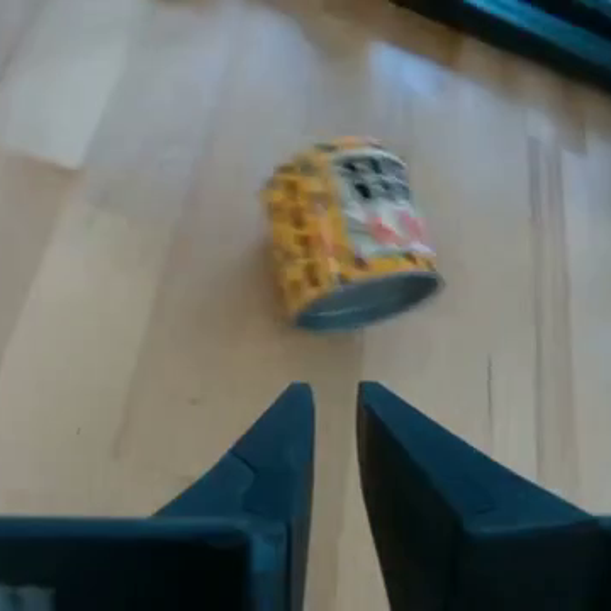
How much does the wrist need to advance for the fingertips to be even with the can at (350,252), in cm? Round it. Write numbers in words.
ten centimetres
Is the can at (350,252) to the gripper's left or to its right?
right
